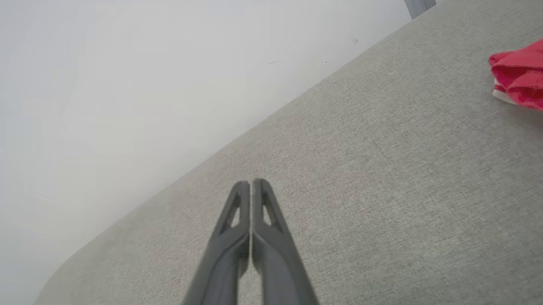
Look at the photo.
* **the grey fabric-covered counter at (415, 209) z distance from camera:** 0.20 metres
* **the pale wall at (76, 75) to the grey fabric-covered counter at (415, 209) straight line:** 0.51 metres
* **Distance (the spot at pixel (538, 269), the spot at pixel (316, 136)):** 0.20 metres
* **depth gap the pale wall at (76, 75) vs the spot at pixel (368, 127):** 0.16 metres
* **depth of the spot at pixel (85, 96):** 0.46 metres
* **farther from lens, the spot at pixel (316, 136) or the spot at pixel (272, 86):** The spot at pixel (272, 86)
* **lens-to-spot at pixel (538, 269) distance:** 0.15 metres
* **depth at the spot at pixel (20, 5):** 0.38 metres
